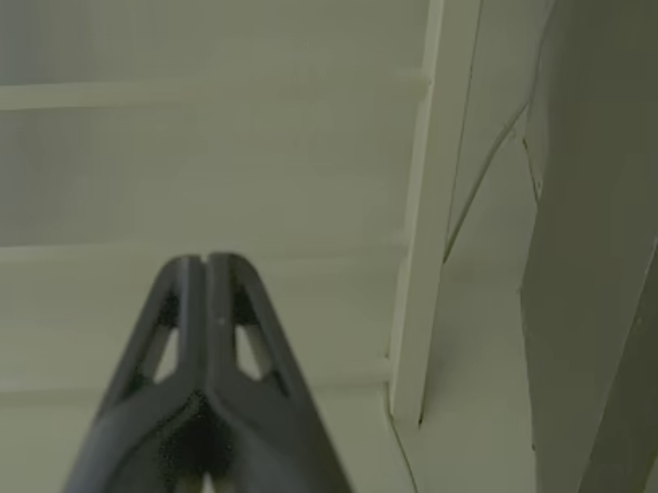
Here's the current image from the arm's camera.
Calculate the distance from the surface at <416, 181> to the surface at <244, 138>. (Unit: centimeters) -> About 27.7 cm.
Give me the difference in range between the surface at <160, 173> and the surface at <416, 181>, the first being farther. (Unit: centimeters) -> About 17.6 cm.
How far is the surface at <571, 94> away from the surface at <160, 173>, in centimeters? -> About 51.2 cm.
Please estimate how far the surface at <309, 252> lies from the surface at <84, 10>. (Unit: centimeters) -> About 41.6 cm.
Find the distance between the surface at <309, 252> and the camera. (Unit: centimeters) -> About 101.7 cm.
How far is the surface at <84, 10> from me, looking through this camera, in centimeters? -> About 93.9 cm.
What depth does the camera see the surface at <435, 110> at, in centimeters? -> About 81.4 cm.
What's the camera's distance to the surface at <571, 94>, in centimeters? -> About 92.8 cm.
